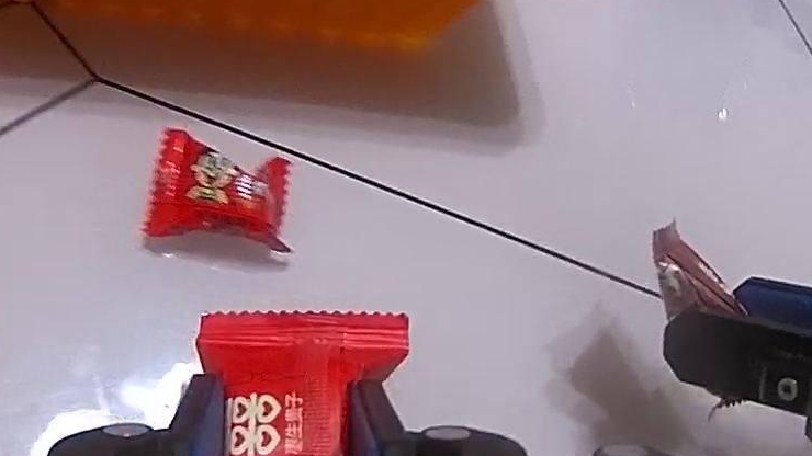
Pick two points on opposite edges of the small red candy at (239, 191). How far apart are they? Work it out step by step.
Actual size ~ 3.8 cm
Endpoints: (150, 184), (288, 196)
Size in the image = sqrt((288 - 150)**2 + (196 - 184)**2) = 139 px
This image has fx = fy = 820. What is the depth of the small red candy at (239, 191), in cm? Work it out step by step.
Distance = focal length * actual size / size in the image = 820 * 3.8 / 139 = 22.4 cm
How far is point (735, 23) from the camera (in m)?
0.35
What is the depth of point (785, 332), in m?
0.15
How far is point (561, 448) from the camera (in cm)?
22.1
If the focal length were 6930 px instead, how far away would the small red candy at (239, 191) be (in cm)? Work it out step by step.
Distance = focal length * actual size / size in the image = 6930 * 3.8 / 139 = 189.5 cm
